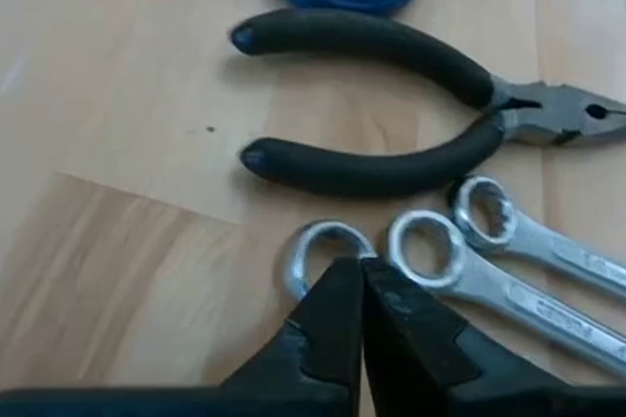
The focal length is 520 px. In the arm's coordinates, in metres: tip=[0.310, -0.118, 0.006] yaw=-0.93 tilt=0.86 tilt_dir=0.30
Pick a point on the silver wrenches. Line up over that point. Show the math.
Silver wrenches: at (543, 308)
Spot straight below the gripper: (331, 295)
Error right in the image ≈ 0.058 m
Error up in the image ≈ 0.001 m
Image right, in the arm's axes = (cos(yaw), sin(yaw)) = (cos(-0.93), sin(-0.93)) = (0.598, -0.802)
Image up, in the arm's axes = (-sin(yaw), cos(yaw)) = (0.802, 0.598)
Move = error right × image right + error up × image up = 0.058 × (0.598, -0.802) + 0.001 × (0.802, 0.598) = (0.035, -0.046) m
New position = tip + move = (0.310, -0.118) + (0.035, -0.046) = (0.345, -0.164) m
Length of the move = √(0.035² + (-0.046)²) = 0.058 m
Already lined up (within 0.02 m)? 0.058 ≥ 0.02, so no
